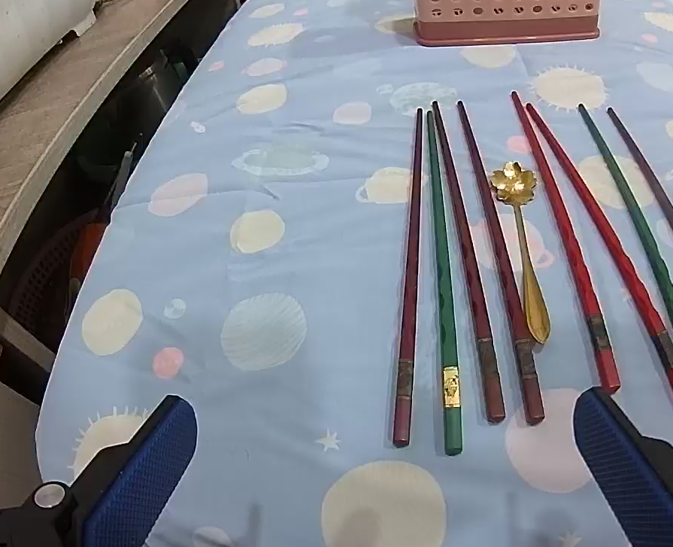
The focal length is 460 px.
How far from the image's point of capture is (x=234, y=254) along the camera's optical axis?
0.274 metres

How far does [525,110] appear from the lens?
303 millimetres

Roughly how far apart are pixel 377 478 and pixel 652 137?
0.959ft

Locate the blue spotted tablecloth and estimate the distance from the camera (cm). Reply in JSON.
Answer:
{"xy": [268, 298], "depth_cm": 25.1}

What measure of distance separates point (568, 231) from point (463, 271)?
2.53 inches

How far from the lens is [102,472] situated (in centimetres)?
7.9

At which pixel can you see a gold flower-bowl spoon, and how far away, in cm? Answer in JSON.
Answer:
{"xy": [523, 253], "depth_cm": 23.5}

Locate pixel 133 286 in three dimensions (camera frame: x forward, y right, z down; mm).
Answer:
(278, -131, 9)

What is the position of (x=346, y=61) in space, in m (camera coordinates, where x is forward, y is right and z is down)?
(0.389, 0.006, -0.192)

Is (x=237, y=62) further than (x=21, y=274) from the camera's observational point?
No

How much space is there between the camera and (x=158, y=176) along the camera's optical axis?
0.340 m

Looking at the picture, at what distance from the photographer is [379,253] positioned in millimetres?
254

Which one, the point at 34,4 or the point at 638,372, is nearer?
the point at 638,372

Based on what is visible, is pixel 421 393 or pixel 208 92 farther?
pixel 208 92

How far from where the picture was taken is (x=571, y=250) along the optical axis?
225 mm

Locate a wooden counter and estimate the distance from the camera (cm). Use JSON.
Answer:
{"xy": [27, 162], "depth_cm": 28.1}

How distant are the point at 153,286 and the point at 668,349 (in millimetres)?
291

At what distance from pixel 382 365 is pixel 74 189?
668mm

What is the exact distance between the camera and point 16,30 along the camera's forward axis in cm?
33.3

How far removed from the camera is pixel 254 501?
187mm
